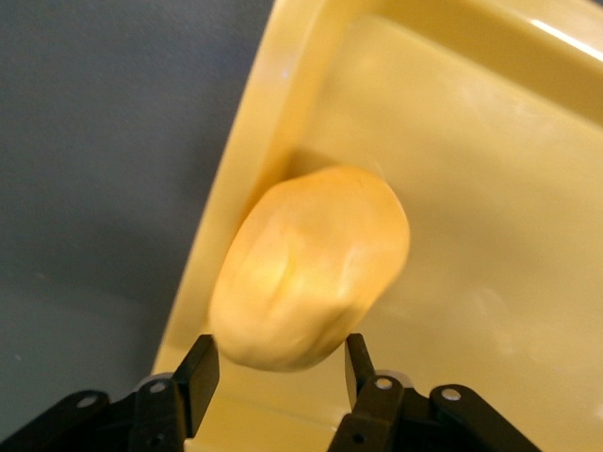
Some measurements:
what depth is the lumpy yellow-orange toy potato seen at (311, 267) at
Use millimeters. 121
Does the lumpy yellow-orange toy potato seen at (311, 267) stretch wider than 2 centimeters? Yes
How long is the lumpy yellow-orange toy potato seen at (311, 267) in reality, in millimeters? 88
